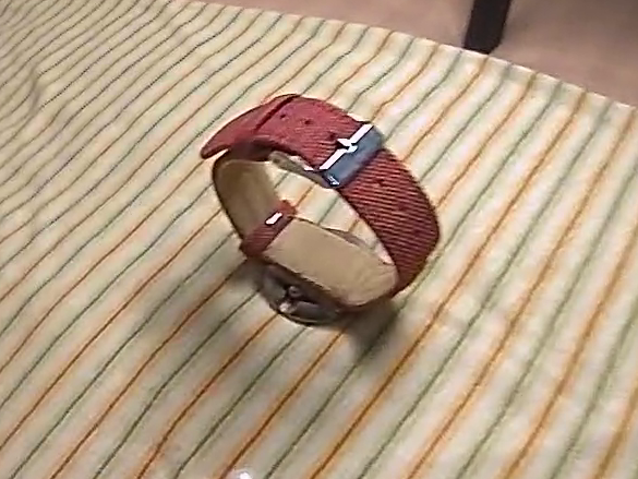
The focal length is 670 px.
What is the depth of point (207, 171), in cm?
21.1
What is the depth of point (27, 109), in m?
0.251
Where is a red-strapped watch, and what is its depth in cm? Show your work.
Location: (320, 273)
Opposite edges: (266, 102), (378, 300)
Apparent size = √((378 - 266)² + (300 - 102)²) = 227 px
Actual size ≈ 5.6 cm
Depth = focal length · actual size / apparent size = 670 · 5.6 / 227 = 16.5 cm
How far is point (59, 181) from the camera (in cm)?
22.2
